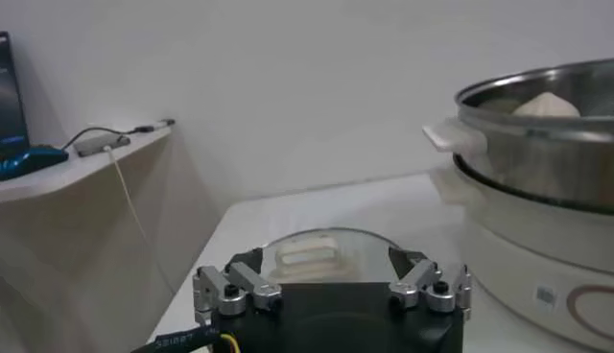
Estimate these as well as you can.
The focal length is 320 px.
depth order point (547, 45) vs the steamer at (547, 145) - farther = point (547, 45)
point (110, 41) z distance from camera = 66.6 cm
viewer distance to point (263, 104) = 69.2 cm
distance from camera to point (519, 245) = 30.0 cm
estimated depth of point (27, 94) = 72.1 cm
